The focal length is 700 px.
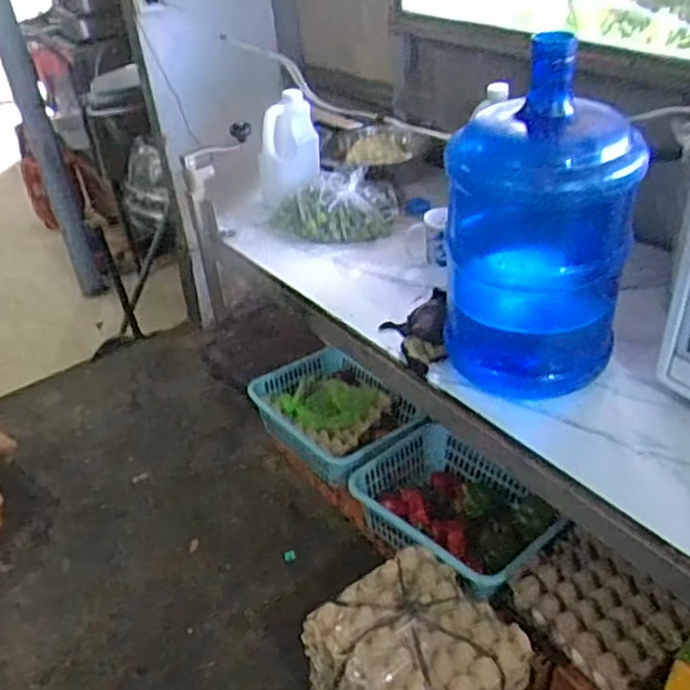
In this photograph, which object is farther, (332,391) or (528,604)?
(332,391)

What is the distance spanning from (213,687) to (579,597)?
763 millimetres

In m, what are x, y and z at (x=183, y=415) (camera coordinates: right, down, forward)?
(-0.497, 0.216, 2.143)

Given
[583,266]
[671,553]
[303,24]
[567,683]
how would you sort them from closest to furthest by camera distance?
[671,553] → [583,266] → [567,683] → [303,24]

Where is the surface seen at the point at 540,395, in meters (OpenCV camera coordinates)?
(0.293, 0.076, 1.042)

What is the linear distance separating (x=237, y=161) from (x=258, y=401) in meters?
0.688

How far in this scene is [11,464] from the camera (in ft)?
6.091

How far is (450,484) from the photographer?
1.544 meters

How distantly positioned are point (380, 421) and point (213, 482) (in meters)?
0.509

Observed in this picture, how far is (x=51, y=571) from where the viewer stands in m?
1.677

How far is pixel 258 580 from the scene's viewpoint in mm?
1674

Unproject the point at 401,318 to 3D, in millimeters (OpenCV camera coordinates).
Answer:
(98, -46, 1216)

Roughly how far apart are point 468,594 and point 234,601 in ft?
2.024

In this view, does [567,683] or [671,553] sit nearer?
[671,553]

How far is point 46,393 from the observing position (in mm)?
2327

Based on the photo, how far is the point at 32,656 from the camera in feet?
4.988

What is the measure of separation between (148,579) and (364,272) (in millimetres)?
928

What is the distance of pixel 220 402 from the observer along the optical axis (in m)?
2.142

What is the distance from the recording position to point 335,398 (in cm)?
174.7

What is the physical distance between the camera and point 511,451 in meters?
1.001

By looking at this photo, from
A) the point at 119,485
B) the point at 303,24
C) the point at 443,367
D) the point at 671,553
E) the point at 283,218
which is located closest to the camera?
the point at 671,553

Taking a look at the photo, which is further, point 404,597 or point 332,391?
point 332,391

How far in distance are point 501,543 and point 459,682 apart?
1.077 ft
